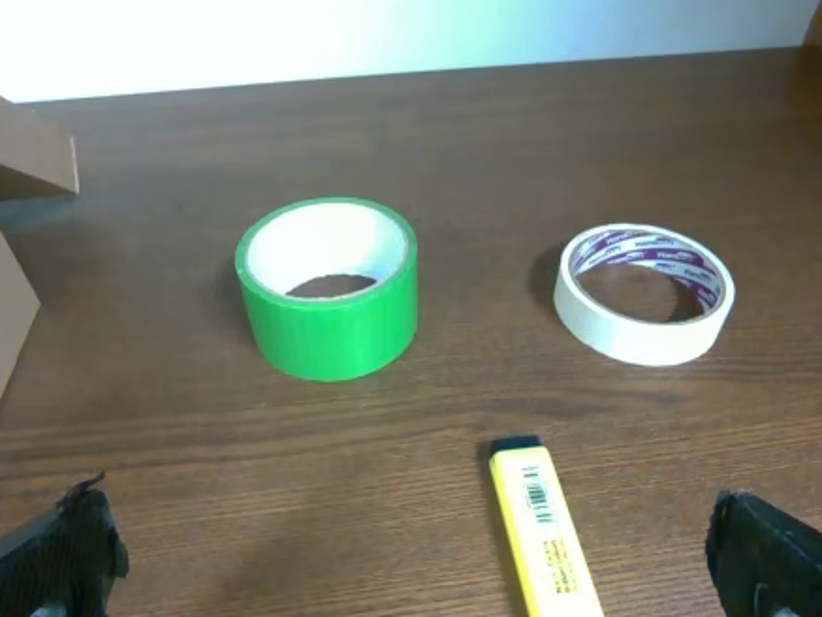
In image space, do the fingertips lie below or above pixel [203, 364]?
below
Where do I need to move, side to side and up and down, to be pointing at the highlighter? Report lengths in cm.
right 4.7, down 10.7
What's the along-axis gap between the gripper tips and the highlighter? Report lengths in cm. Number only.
9.6
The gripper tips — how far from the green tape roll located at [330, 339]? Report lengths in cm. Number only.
19.5
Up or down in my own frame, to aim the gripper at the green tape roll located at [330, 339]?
down
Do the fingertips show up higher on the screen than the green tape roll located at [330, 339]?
no
